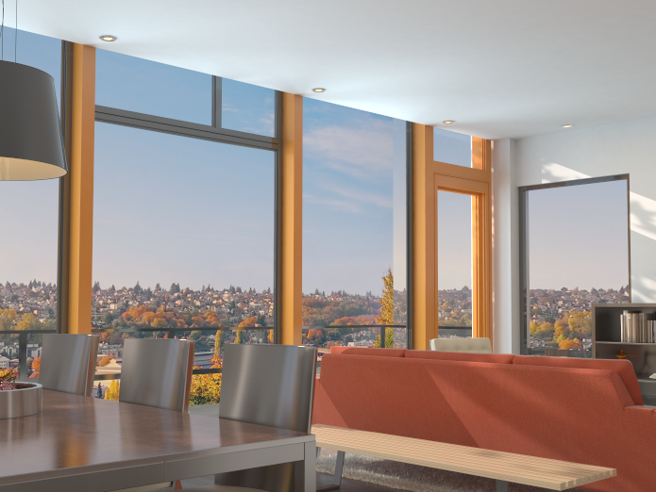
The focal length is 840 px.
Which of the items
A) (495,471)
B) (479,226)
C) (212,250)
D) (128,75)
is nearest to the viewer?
(495,471)

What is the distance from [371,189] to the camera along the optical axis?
29.6ft

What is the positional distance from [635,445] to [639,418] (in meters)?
0.14

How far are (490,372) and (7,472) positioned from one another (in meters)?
3.10

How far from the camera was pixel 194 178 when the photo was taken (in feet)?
24.3

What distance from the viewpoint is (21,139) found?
2839 mm

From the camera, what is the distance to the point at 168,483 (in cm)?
309

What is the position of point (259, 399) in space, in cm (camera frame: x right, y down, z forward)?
(-25, 55, 296)

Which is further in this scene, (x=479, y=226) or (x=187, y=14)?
(x=479, y=226)

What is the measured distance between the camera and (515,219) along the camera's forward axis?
1015 centimetres

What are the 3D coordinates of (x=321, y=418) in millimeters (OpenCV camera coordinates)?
(-45, 1151, 5566)

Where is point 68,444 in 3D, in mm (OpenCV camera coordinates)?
(-728, 557, 2311)

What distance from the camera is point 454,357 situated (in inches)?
190

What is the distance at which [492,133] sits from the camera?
9865 mm

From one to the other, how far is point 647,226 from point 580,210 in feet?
2.77

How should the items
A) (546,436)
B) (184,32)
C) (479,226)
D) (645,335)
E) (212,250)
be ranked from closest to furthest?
1. (546,436)
2. (184,32)
3. (212,250)
4. (645,335)
5. (479,226)

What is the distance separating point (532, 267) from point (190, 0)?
5.90 m

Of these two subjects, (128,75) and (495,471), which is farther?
(128,75)

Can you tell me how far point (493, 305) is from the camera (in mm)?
10249

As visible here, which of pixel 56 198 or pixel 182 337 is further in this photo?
pixel 182 337

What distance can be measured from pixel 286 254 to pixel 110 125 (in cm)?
210

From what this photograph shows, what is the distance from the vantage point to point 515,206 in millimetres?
10165

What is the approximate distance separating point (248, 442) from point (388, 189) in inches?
275
